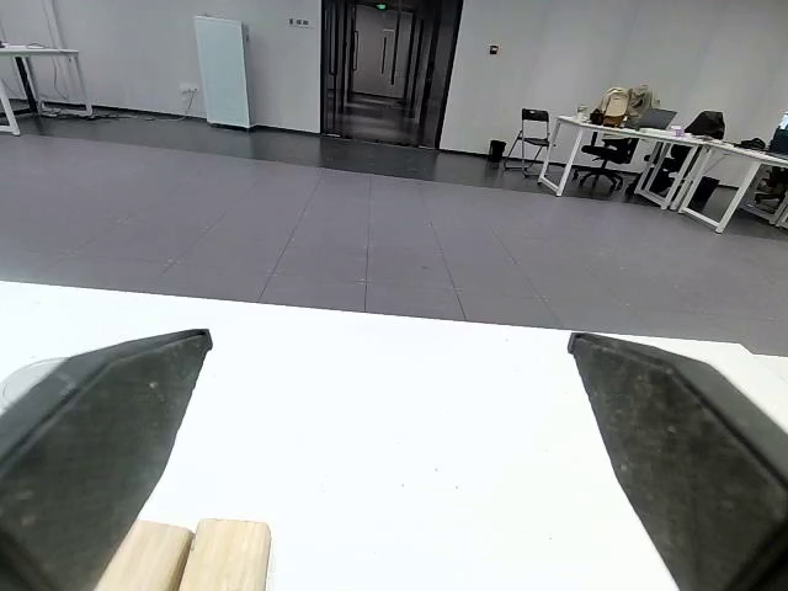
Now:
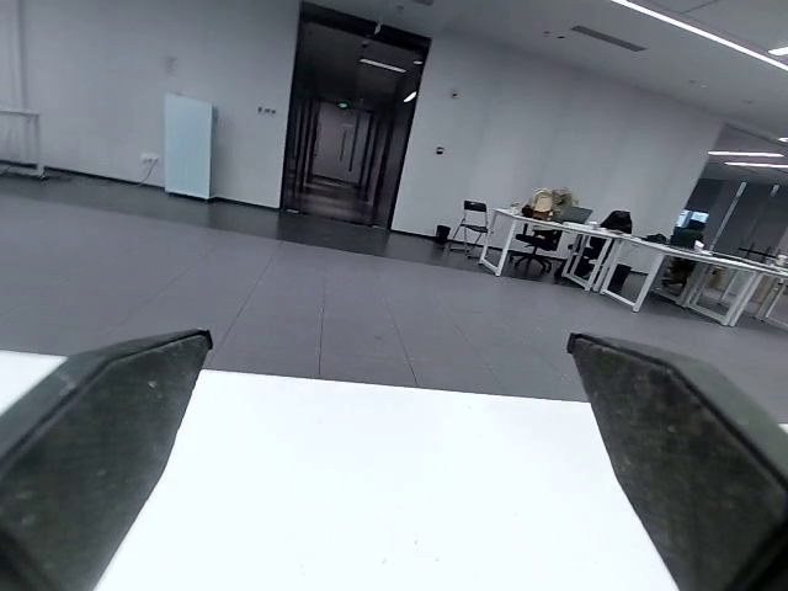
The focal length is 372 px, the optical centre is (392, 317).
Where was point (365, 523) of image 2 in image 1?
[389, 462]
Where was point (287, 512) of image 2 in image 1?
[311, 448]
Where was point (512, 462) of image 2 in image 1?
[556, 402]
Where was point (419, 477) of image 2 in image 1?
[450, 416]
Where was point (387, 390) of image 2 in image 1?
[420, 325]
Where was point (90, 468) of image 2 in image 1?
on the gripper
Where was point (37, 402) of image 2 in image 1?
on the gripper
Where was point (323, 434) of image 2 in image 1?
[350, 370]
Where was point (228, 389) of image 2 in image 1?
[256, 324]
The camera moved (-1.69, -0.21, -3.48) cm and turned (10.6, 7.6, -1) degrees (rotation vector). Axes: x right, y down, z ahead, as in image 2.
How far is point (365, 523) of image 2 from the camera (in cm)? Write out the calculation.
Same point in image 1: (389, 462)
Lens distortion: small
Without the rotation = (389, 462) rotated by (-10.6, -7.6, 1) degrees = (333, 550)
Parallax in x = 333 - 365 = -32 px
Pixels from centre = 333 - 392 = -59 px
Depth = (focal length * move right - pixels from centre * move ahead) / parallax = (372 * (-1.69) - (-59) * (-3.48)) / (-32) = (-628.68 - 205.32) / (-32) = -834 / (-32) = 26.1 cm
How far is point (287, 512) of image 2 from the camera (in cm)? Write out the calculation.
Same point in image 1: (311, 448)
Lens distortion: small
Without the rotation = (311, 448) rotated by (-10.6, -7.6, 1) degrees = (244, 537)
Parallax in x = 244 - 287 = -43 px
Pixels from centre = 244 - 392 = -148 px
Depth = (focal length * move right - pixels from centre * move ahead) / parallax = (372 * (-1.69) - (-148) * (-3.48)) / (-43) = (-628.68 - 515.04) / (-43) = -1143.72 / (-43) = 26.6 cm
